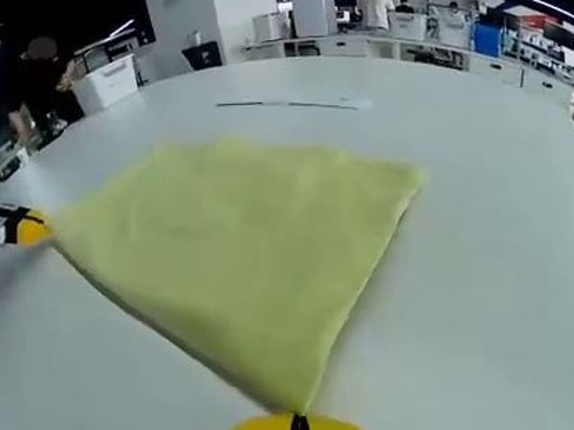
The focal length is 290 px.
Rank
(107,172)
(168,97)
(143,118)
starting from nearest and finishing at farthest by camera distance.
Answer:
(107,172) < (143,118) < (168,97)

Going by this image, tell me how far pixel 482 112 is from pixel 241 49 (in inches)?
109.94

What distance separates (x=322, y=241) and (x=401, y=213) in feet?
0.209

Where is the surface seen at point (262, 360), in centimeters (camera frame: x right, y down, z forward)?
(-1.3, 7.1, 13.1)

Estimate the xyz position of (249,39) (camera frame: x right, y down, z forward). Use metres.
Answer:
(-0.388, -1.866, 2.636)

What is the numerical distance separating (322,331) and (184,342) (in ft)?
0.257

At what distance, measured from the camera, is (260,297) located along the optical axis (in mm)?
162

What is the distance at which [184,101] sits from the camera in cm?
67.4

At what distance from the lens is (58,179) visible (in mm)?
481

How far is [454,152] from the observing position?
28.0 centimetres

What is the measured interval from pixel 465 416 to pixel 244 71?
1.021 m

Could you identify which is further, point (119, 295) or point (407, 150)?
point (407, 150)

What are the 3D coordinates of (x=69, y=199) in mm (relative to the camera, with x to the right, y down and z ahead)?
(-332, -43, 360)

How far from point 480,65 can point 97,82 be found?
7.460ft

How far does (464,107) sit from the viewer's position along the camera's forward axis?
415mm

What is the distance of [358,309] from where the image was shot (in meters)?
0.148

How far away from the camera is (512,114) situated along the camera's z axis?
407 mm

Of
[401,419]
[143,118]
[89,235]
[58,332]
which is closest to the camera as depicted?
[401,419]

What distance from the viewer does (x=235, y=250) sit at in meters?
0.197

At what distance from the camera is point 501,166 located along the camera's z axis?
0.253m

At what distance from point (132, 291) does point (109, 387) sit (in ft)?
0.243

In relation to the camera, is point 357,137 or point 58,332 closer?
point 58,332

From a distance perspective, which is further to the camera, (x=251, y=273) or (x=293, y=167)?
(x=293, y=167)
